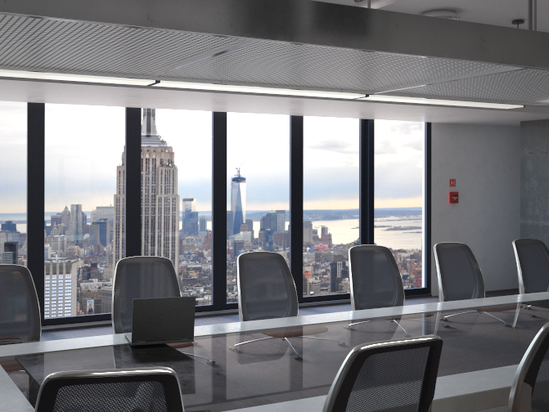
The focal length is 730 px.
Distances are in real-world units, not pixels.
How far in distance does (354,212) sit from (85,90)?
4742 mm

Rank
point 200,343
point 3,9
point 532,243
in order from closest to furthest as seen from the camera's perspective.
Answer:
point 3,9 < point 200,343 < point 532,243

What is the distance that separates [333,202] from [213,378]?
21.9 feet

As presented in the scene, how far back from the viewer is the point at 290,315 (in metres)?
5.41

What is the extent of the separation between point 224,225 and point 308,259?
1.36 meters

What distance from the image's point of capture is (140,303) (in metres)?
4.10

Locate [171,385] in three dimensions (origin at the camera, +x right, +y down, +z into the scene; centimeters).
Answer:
(-31, 53, 216)

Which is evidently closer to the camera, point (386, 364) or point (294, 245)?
point (386, 364)

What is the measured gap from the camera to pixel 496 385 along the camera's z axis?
349cm

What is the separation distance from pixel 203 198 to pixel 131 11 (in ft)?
20.9

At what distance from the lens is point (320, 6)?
124 inches

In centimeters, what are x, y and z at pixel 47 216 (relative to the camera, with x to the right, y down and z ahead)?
(-256, 12, 806)

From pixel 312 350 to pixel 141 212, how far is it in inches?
192

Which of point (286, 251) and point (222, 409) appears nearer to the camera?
point (222, 409)

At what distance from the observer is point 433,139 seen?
35.5 feet

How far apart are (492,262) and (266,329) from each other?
7609 mm

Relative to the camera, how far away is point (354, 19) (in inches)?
128

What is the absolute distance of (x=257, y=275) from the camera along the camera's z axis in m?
5.34

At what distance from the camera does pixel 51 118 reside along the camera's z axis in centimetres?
803

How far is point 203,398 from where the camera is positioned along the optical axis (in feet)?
10.5

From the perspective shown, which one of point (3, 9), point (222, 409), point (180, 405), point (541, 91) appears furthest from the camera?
point (541, 91)

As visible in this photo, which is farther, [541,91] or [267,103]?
[267,103]

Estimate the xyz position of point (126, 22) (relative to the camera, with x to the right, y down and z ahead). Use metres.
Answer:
(-0.56, -0.70, 2.71)
